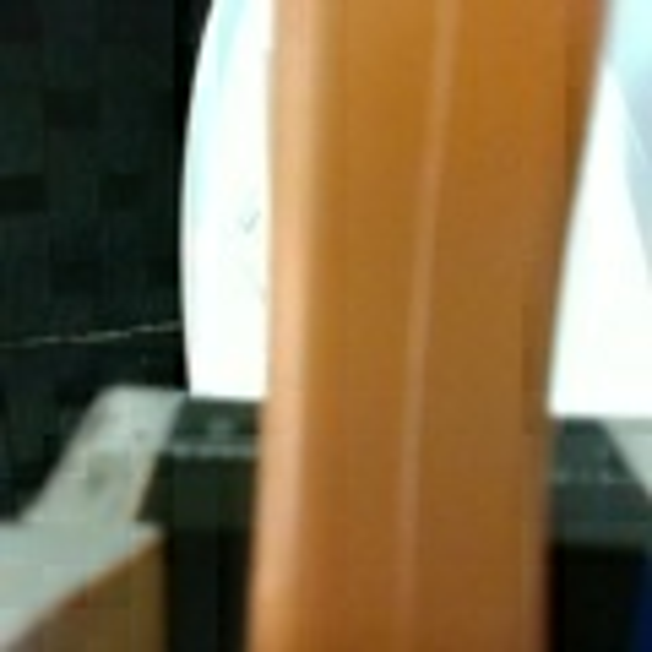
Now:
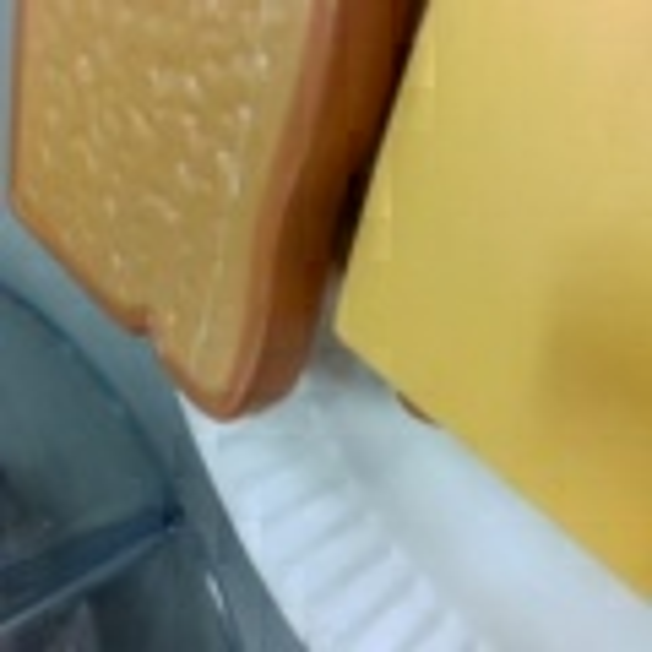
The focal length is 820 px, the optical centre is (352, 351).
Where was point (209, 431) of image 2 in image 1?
out of view
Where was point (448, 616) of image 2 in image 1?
out of view
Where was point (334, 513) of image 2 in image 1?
out of view
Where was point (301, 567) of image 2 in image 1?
out of view
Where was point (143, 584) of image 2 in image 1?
out of view
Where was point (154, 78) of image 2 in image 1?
out of view
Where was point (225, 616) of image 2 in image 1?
out of view
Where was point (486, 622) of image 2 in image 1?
out of view
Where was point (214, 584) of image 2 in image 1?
out of view
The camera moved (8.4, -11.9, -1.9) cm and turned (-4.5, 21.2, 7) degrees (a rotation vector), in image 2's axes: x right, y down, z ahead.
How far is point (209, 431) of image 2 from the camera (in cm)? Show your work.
Same point in image 1: out of view, so can't triangulate
Depth ≈ 16.8 cm
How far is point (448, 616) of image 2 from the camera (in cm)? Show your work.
Same point in image 1: out of view, so can't triangulate
Depth ≈ 14.8 cm
